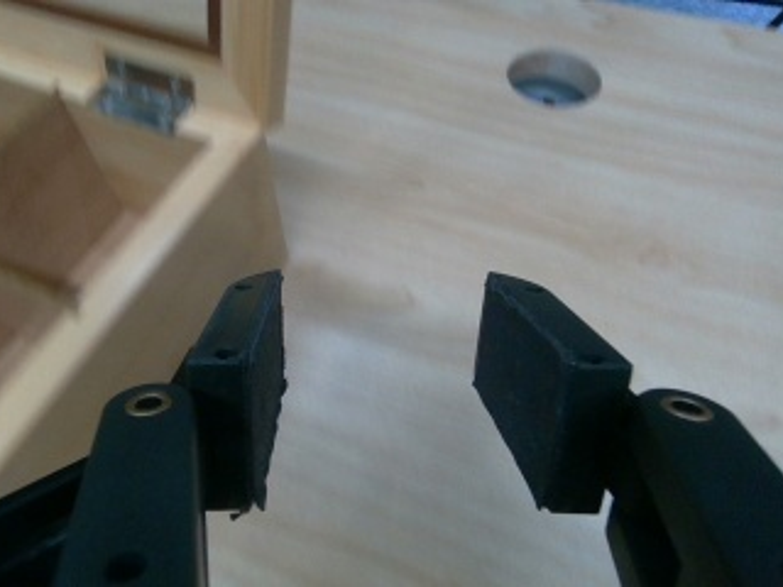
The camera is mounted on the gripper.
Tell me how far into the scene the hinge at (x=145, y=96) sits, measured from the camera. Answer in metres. 0.180 metres
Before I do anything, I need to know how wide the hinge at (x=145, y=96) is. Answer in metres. 0.017 metres
